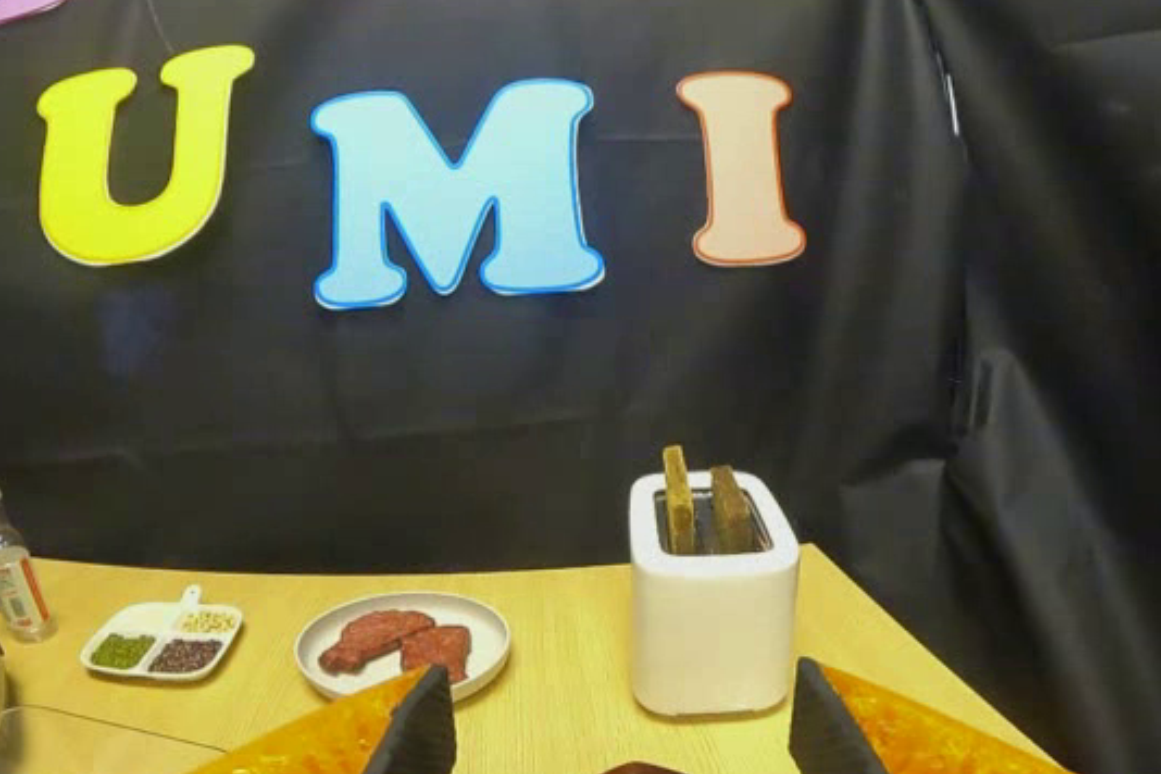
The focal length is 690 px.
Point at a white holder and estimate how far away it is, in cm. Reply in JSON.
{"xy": [716, 603], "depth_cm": 45.6}
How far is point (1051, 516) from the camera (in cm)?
76.7
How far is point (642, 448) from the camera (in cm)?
94.8
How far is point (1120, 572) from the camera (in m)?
0.655
